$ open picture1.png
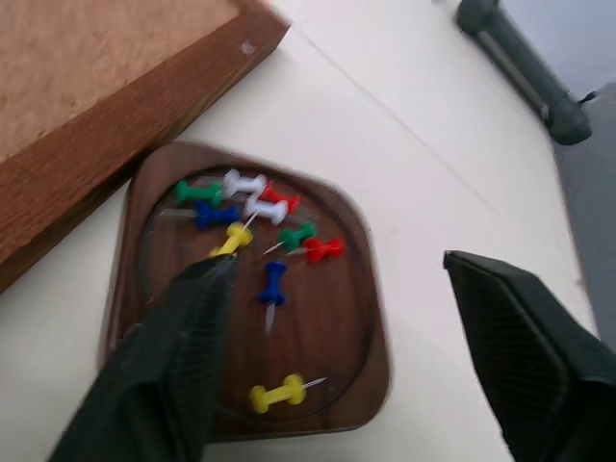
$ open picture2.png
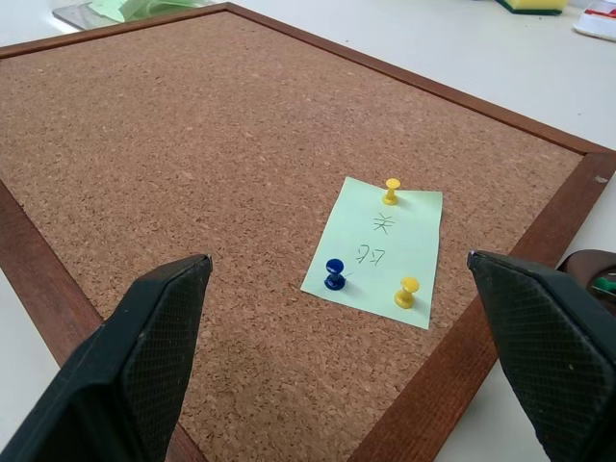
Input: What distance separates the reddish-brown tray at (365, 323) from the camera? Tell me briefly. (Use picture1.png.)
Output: 5.8 inches from the camera.
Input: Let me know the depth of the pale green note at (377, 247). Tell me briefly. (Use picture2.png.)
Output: About 6.6 inches.
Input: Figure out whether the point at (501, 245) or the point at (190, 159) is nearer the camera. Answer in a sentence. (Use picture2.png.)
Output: The closer one is the point at (501, 245).
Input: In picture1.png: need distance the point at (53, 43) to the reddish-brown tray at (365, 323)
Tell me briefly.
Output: About 5.6 inches apart.
